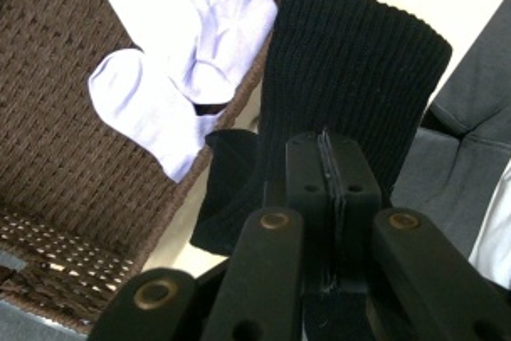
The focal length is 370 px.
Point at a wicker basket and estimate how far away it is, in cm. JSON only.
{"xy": [44, 185], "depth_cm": 39.0}
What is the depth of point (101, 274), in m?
0.364
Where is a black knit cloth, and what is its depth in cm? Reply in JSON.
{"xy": [357, 59], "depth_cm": 14.8}
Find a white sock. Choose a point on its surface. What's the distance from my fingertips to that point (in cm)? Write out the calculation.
Where the fingertips would meet: pixel (315, 163), depth ≈ 11.4 cm
White sock: pixel (142, 104), depth ≈ 37.1 cm
Forward = object depth - fingertip depth = 37.1 - 11.4 = 25.7 cm
Right of the fingertips ≈ -15.5 cm
Down from the fingertips ≈ -4.3 cm
Total distance = sqrt(forward^2 + right^2 + down^2) = sqrt(25.7^2 + (-15.5)^2 + (-4.3)^2) = 30.3 cm
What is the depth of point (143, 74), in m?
0.365
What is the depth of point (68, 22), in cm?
35.7
